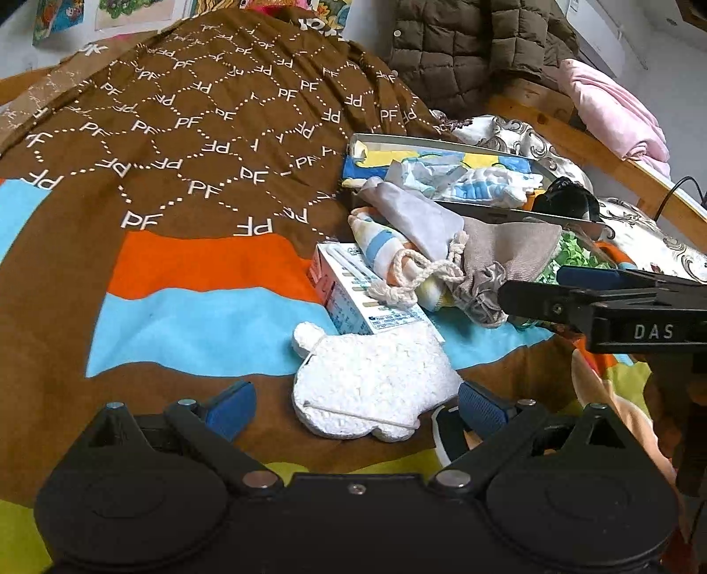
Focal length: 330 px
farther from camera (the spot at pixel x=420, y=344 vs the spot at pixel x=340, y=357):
the spot at pixel x=420, y=344
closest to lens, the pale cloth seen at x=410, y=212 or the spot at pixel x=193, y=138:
the pale cloth seen at x=410, y=212
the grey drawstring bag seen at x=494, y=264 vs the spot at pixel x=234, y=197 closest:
the grey drawstring bag seen at x=494, y=264
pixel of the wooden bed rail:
x=574, y=132
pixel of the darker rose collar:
darker rose collar not visible
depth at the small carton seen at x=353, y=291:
23.4 cm
